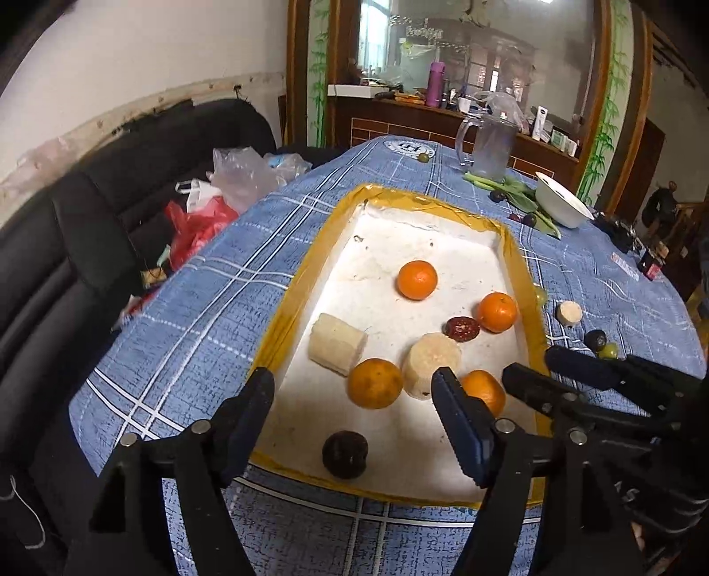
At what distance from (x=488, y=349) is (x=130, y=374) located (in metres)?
0.28

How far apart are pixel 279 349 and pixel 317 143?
155.3cm

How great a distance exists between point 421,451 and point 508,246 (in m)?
0.23

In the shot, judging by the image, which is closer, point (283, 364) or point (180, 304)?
point (283, 364)

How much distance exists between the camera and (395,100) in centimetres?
94.5

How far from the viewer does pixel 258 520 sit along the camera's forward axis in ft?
0.35

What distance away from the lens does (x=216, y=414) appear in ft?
0.25

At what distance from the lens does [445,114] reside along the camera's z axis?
0.91 meters

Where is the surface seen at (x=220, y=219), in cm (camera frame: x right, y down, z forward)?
(-32.0, -18.9, 58.1)

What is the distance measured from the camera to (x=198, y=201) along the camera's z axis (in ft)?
2.21

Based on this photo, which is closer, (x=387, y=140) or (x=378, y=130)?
(x=387, y=140)

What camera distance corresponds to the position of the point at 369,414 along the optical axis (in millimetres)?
163

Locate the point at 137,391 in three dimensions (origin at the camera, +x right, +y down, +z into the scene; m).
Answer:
(-0.147, 0.063, 0.134)

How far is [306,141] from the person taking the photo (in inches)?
55.46

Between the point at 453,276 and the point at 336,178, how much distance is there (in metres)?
0.25

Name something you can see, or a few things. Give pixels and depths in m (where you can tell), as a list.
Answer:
- red date [462,329]: 0.197 m
- dark plum [344,454]: 0.127 m
- black sofa [89,231]

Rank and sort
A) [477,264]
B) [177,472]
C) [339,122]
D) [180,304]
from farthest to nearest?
[339,122] → [477,264] → [180,304] → [177,472]

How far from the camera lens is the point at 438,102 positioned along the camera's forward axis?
91.2cm
